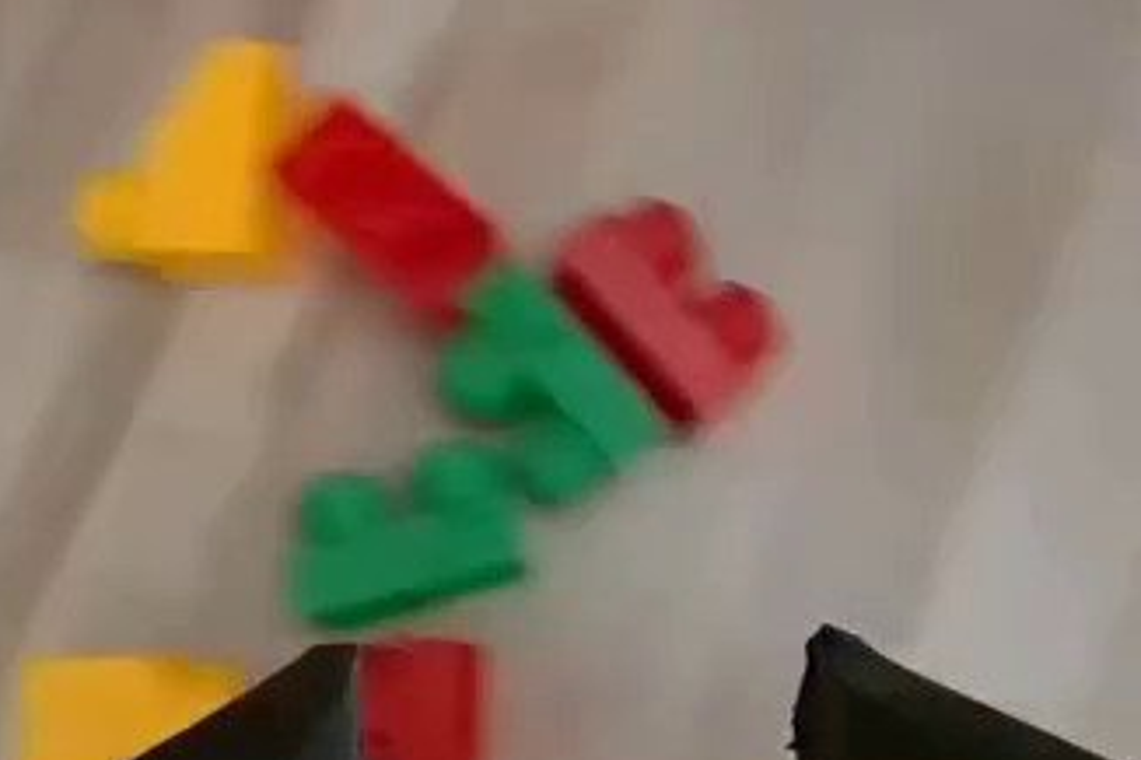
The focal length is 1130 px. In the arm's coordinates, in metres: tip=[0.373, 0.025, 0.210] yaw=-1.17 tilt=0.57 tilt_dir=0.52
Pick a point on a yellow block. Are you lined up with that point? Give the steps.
Yellow block: at (183, 215)
Spot straight below the gripper: (571, 716)
Gap right in the image: about -0.106 m
Gap up in the image: about 0.136 m
Image right, in the arm's axes = (cos(yaw), sin(yaw)) = (cos(-1.17), sin(-1.17)) = (0.390, -0.921)
Image up, in the arm's axes = (-sin(yaw), cos(yaw)) = (0.921, 0.390)
Move = gap right * image right + gap up * image up = -0.106 * (0.390, -0.921) + 0.136 * (0.921, 0.390) = (0.084, 0.151) m
Target = tip + move = (0.373, 0.025) + (0.084, 0.151) = (0.457, 0.176) m
Distance to move = sqrt(0.084^2 + 0.151^2) = 0.173 m
Lined up (within 0.02 m)? 0.173 >= 0.02, so no
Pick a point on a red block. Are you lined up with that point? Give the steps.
Red block: at (365, 187)
Spot straight below the gripper: (571, 716)
Gap right in the image: about -0.054 m
Gap up in the image: about 0.139 m
Image right, in the arm's axes = (cos(yaw), sin(yaw)) = (cos(-1.17), sin(-1.17)) = (0.390, -0.921)
Image up, in the arm's axes = (-sin(yaw), cos(yaw)) = (0.921, 0.390)
Move = gap right * image right + gap up * image up = -0.054 * (0.390, -0.921) + 0.139 * (0.921, 0.390) = (0.107, 0.104) m
Target = tip + move = (0.373, 0.025) + (0.107, 0.104) = (0.480, 0.129) m
Distance to move = sqrt(0.107^2 + 0.104^2) = 0.149 m
Lined up (within 0.02 m)? 0.149 >= 0.02, so no
